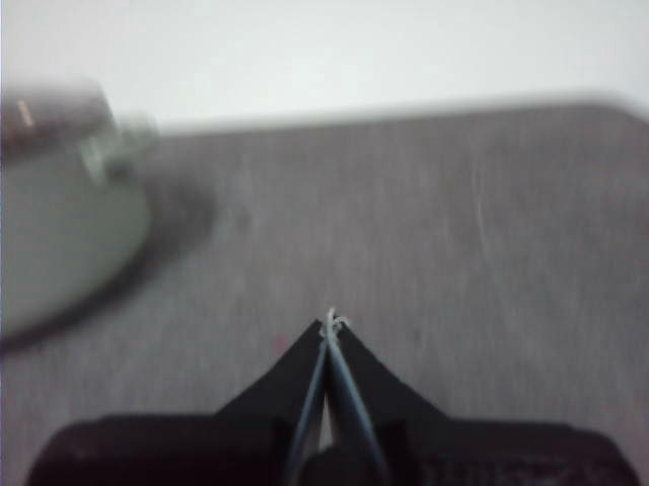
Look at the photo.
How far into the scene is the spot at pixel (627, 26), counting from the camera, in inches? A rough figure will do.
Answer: 26 in
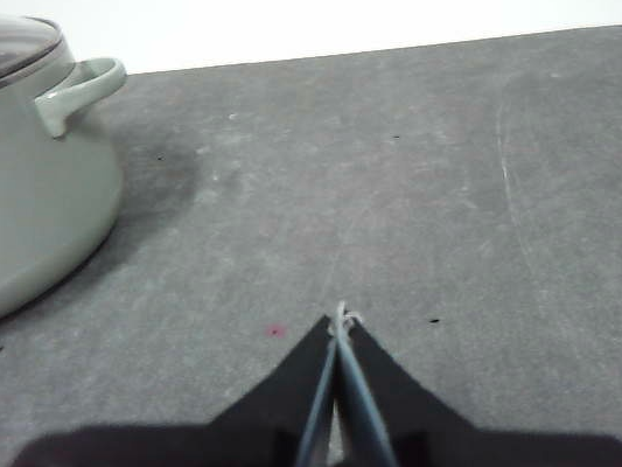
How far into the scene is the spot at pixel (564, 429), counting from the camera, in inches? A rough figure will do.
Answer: 9 in
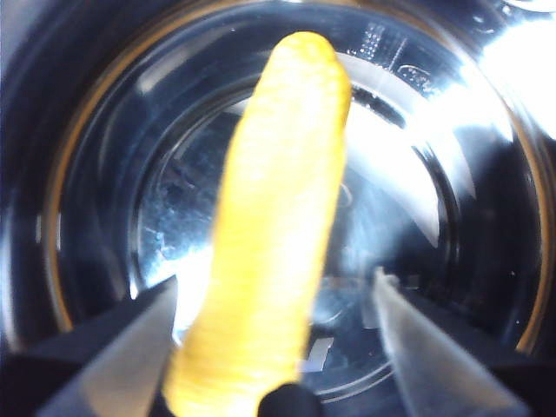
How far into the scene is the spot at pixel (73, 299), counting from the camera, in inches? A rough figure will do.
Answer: 6 in
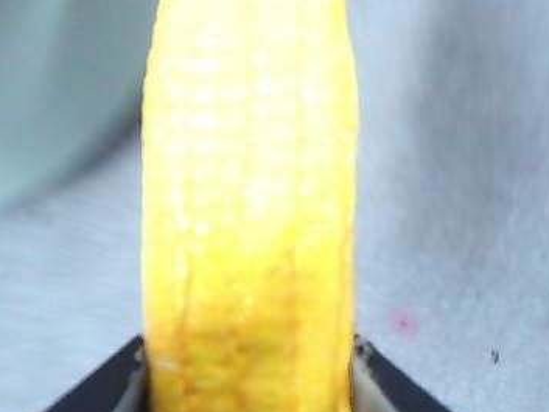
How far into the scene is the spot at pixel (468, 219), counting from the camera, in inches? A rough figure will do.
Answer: 11 in
